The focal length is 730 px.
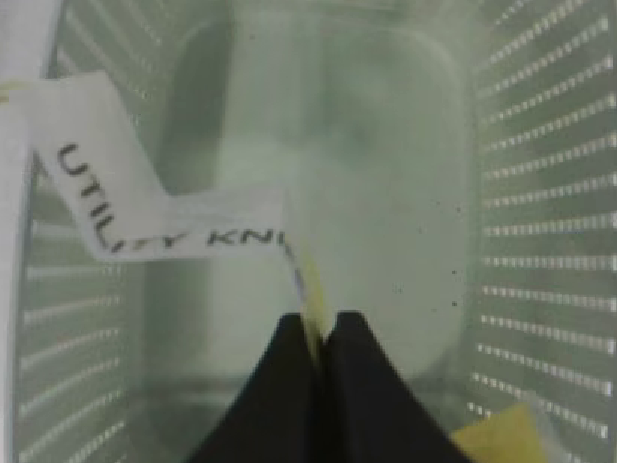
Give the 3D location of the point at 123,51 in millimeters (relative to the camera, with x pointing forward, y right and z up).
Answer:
(239, -61, 59)

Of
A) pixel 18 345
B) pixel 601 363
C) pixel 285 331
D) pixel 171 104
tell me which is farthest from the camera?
pixel 171 104

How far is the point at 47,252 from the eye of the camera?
19.7 centimetres

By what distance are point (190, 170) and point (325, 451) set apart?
179 millimetres

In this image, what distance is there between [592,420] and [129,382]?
0.152 meters

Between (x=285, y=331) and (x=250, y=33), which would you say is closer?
(x=285, y=331)

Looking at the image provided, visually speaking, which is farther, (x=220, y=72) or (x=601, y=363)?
(x=220, y=72)

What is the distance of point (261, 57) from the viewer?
0.276 metres

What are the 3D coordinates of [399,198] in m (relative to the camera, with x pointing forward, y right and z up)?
(0.280, 0.035, 0.013)

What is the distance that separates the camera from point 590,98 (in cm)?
21.5

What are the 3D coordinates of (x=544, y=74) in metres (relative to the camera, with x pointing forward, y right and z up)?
(0.238, 0.078, 0.052)

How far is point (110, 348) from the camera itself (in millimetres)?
253

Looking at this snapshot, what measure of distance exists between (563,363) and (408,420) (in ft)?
0.493

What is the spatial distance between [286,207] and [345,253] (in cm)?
2.9

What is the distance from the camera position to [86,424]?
0.228 metres

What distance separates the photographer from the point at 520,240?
0.253m

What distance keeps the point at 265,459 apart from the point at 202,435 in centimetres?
20.0

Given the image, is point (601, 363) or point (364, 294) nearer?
point (601, 363)

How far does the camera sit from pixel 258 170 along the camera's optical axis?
0.901 ft

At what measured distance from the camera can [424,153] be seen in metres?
0.281

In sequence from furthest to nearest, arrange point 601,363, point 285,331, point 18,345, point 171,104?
1. point 171,104
2. point 601,363
3. point 18,345
4. point 285,331

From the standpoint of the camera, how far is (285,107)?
27.6 centimetres

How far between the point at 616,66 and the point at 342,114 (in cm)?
10.5
